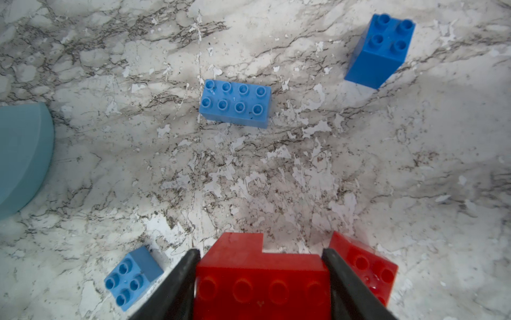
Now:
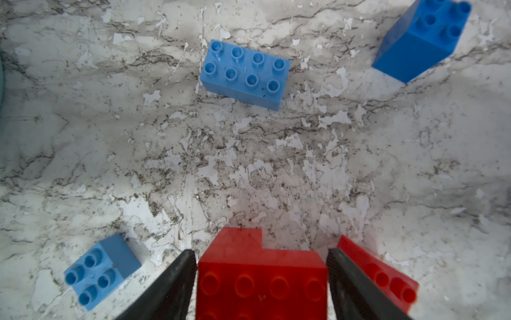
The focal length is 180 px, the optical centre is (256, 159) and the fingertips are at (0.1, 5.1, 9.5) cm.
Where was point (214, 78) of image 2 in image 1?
[210, 110]
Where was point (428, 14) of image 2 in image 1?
[376, 34]
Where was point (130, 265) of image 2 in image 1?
[154, 271]
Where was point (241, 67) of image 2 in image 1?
[230, 98]
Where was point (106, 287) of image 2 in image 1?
[136, 290]
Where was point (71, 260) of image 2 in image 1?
[108, 271]
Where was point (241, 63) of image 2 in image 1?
[231, 95]
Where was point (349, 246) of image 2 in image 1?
[340, 240]
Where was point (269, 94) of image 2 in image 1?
[255, 116]
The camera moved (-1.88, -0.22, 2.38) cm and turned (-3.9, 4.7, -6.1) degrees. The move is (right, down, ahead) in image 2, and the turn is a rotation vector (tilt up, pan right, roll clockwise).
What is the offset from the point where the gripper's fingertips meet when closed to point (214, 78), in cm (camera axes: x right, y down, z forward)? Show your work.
In image 1: (210, 110)
Lens distortion: small
Without the rotation = (210, 110) rotated by (3.9, -4.7, 6.1) degrees = (199, 90)
Shift in x = 199 − 214 = -15 px
Pixels from centre = 199 − 256 = -57 px
Depth = (focal length × move right − pixels from centre × move ahead) / shift = (180 × (-1.88) − (-57) × 2.38) / (-15) = (-338.4 − (-135.66)) / (-15) = -202.74 / (-15) = 13.5 cm
Right of the camera ≈ -3.2 cm
Down from the camera ≈ -5.6 cm
Offset = (right, down, depth) − fingertips = (-3.2, -5.6, 13.5) − (0.1, 5.1, 9.5) = (-3.3, -10.7, 4.0) cm
Between the fingers? no
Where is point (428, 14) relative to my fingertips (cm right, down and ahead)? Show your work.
In image 1: (376, 34)
Lens distortion: small
Without the rotation = (376, 34) rotated by (3.9, -4.7, 6.1) degrees = (374, 35)
Shift in x = 374 − 428 = -54 px
Pixels from centre = 374 − 256 = 118 px
Depth = (focal length × move right − pixels from centre × move ahead) / shift = (180 × (-1.88) − 118 × 2.38) / (-54) = (-338.4 − 280.84) / (-54) = -619.24 / (-54) = 11.5 cm
Right of the camera ≈ 11.0 cm
Down from the camera ≈ -8.7 cm
Offset = (right, down, depth) − fingertips = (11.0, -8.7, 11.5) − (0.1, 5.1, 9.5) = (10.9, -13.8, 2.0) cm
Between the fingers? no
